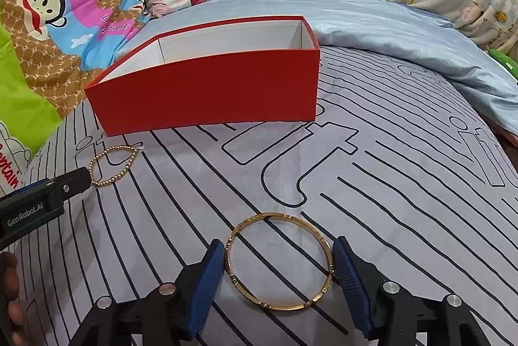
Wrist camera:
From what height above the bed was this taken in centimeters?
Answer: 12
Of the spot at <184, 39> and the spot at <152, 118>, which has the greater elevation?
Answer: spot at <184, 39>
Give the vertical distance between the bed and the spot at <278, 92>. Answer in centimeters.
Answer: 3
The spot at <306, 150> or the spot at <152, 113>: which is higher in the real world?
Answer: spot at <152, 113>
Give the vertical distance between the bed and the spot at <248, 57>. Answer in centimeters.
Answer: 6
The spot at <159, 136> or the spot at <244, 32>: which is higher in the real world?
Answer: spot at <244, 32>
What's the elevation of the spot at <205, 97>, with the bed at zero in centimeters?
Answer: 3
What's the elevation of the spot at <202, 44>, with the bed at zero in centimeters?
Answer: 3
